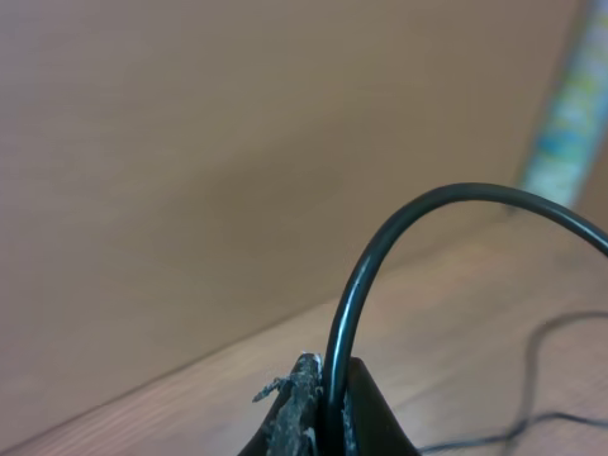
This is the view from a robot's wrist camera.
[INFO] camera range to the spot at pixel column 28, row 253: 36.3 cm
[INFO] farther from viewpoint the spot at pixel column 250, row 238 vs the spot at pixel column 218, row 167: the spot at pixel column 250, row 238
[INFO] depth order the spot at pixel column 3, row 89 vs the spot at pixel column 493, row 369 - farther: the spot at pixel column 493, row 369
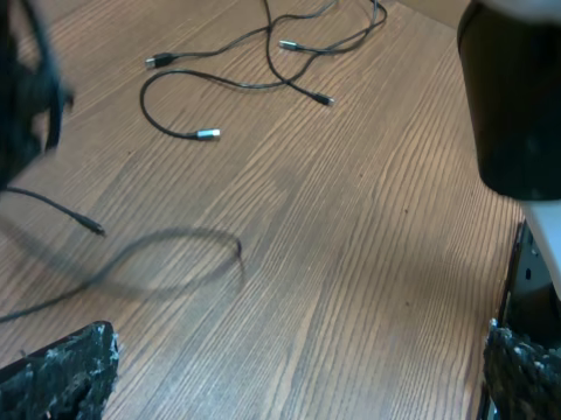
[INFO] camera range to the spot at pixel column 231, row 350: 38.7 cm
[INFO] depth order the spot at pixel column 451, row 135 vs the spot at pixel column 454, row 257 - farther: the spot at pixel column 451, row 135
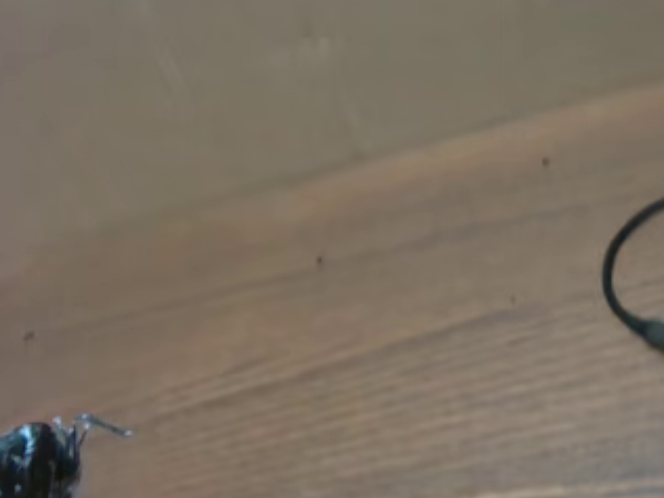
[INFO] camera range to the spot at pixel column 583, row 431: 29.3 cm
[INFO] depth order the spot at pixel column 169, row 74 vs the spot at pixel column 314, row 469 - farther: the spot at pixel column 169, row 74
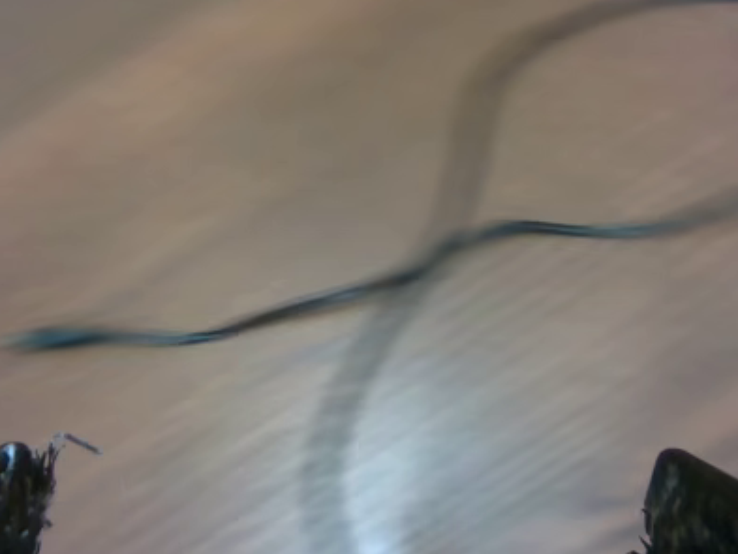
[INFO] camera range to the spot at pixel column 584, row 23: 32.8 cm
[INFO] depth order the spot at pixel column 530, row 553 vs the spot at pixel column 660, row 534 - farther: the spot at pixel column 530, row 553
